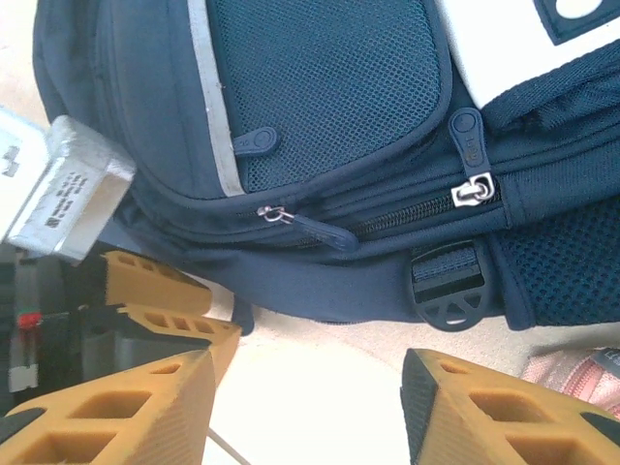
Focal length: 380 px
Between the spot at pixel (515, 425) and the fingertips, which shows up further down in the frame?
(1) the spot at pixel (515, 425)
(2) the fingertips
(1) the spot at pixel (515, 425)
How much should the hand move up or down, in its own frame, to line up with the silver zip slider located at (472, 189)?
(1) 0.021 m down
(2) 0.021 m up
(2) 0.021 m up
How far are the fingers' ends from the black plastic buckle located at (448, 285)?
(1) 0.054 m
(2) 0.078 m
(2) 0.078 m
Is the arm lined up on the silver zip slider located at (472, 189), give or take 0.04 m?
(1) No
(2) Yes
(1) No
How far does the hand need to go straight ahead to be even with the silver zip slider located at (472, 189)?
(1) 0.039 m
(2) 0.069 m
(2) 0.069 m
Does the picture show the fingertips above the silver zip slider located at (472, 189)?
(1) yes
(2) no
(2) no
